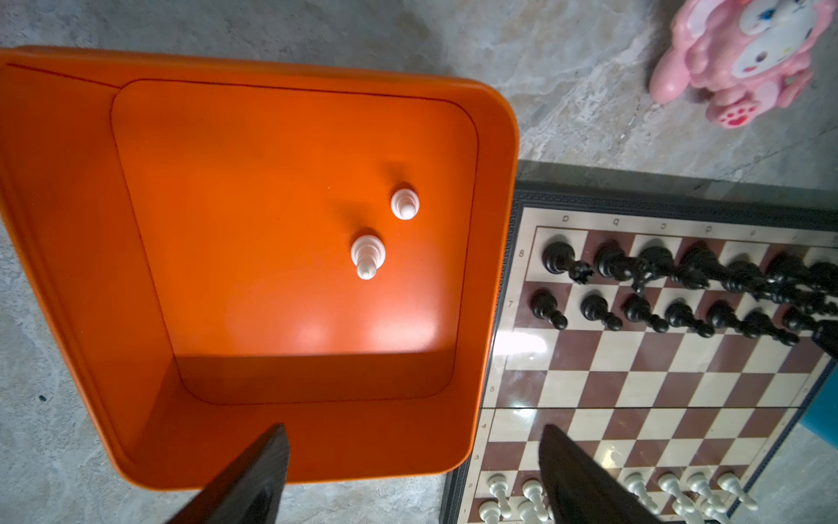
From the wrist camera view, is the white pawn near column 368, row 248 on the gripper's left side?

yes

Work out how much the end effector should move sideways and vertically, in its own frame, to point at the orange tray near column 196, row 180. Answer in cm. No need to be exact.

Move the gripper 11cm to the left and 6cm up.

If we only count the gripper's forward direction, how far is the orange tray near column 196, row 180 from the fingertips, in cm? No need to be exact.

The orange tray near column 196, row 180: 10cm.

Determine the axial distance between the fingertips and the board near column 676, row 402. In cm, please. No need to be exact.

The board near column 676, row 402: 9cm.

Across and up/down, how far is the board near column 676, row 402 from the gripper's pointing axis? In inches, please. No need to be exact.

To center the board near column 676, row 402 on the tool axis, the gripper moves 8in to the right and 4in down.

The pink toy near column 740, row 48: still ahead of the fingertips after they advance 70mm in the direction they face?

yes

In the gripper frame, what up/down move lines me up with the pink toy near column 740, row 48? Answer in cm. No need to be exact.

The TCP, moving up or down in the gripper's own frame to center on the pink toy near column 740, row 48, needs to go 11cm up.

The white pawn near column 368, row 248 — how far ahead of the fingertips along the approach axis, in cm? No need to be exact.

About 9cm, forward only.

